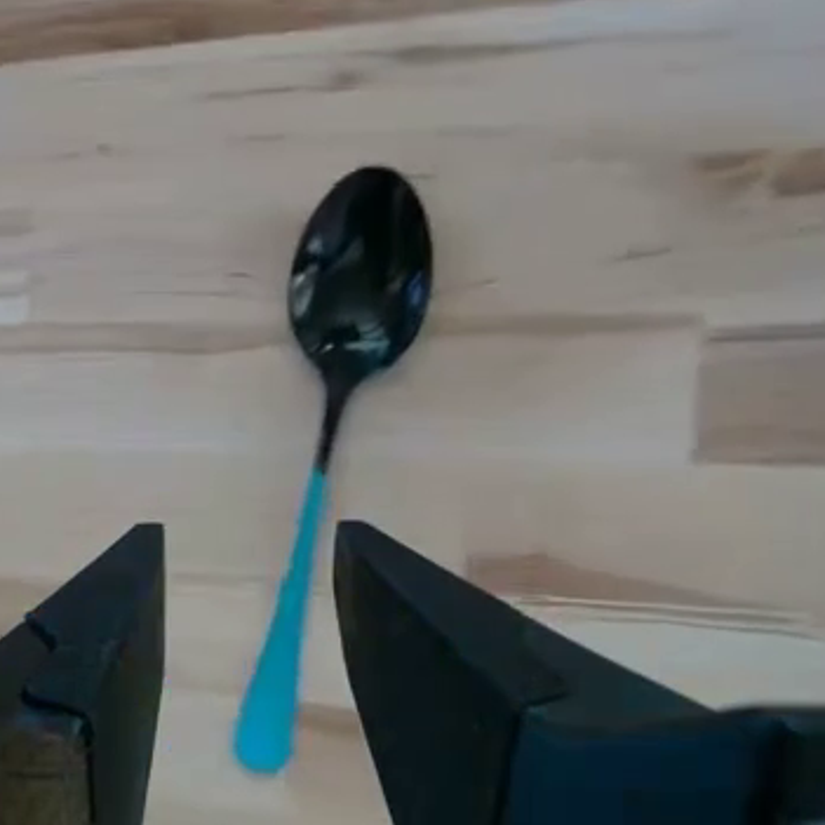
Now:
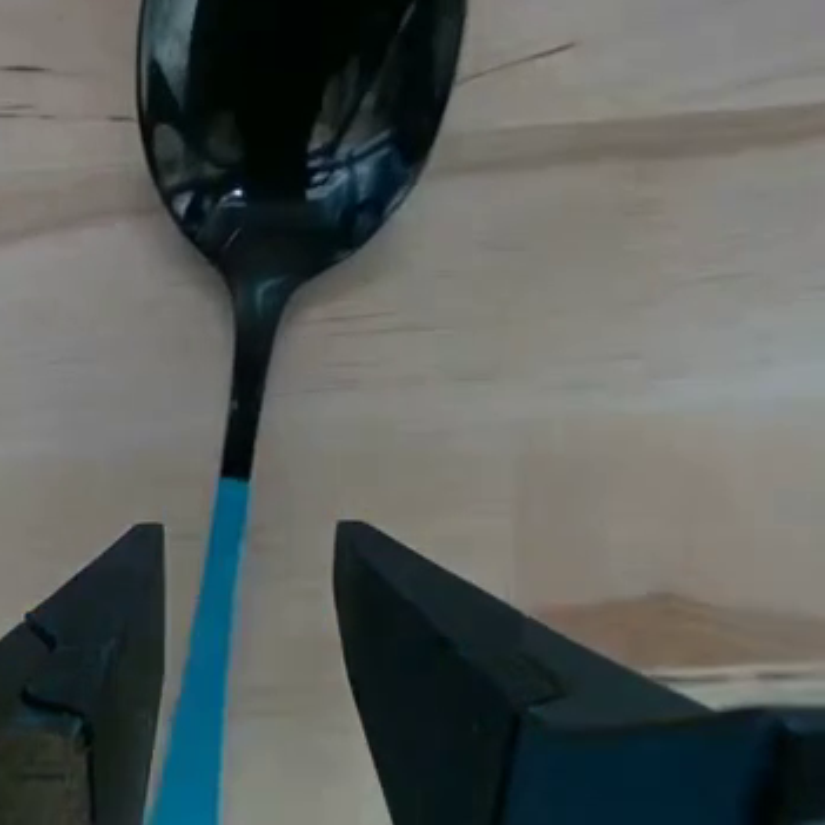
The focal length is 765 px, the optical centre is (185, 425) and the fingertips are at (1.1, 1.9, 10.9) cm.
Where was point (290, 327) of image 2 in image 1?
[353, 401]
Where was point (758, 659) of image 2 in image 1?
[595, 596]
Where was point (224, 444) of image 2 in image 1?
[315, 455]
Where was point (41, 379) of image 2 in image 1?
[229, 416]
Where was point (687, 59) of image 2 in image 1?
[556, 289]
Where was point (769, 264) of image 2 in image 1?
[599, 390]
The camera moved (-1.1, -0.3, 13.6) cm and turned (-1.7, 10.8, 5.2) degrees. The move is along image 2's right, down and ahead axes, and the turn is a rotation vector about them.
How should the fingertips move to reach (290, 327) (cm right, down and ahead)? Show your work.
Match in image 1: (353, 401)
Lens distortion: small
With the camera's turn undone = (353, 401) rotated by (1.7, -10.8, -5.2) degrees = (203, 371)
Disparity in x = 203 - 290 = -87 px
Pixels from centre = 203 - 185 = 18 px
Depth = (focal length * move right - pixels from centre * move ahead) / disparity = (765 * (-1.1) - 18 * 13.6) / (-87) = (-841.5 - 244.8) / (-87) = -1086.3 / (-87) = 12.5 cm
Right of the camera = (x - centre x) * depth / focal length = (290 - 185) * 12.5 / 765 = 1.7 cm
Down from the camera = (y - centre y) * depth / focal length = (327 - 425) * 12.5 / 765 = -1.6 cm
Offset = (right, down, depth) - fingertips = (1.7, -1.6, 12.5) - (1.1, 1.9, 10.9) = (0.6, -3.5, 1.6) cm
Between the fingers? no
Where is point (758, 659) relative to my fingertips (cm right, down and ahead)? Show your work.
Match in image 1: (595, 596)
Lens distortion: small
With the camera's turn undone = (595, 596) rotated by (1.7, -10.8, -5.2) degrees = (434, 532)
Disparity in x = 434 - 758 = -324 px
Pixels from centre = 434 - 185 = 249 px
Depth = (focal length * move right - pixels from centre * move ahead) / disparity = (765 * (-1.1) - 249 * 13.6) / (-324) = (-841.5 - 3386.4) / (-324) = -4227.9 / (-324) = 13.0 cm
Right of the camera = (x - centre x) * depth / focal length = (758 - 185) * 13.0 / 765 = 9.7 cm
Down from the camera = (y - centre y) * depth / focal length = (659 - 425) * 13.0 / 765 = 4.0 cm
Offset = (right, down, depth) - fingertips = (9.7, 4.0, 13.0) - (1.1, 1.9, 10.9) = (8.6, 2.1, 2.1) cm
Between the fingers? no
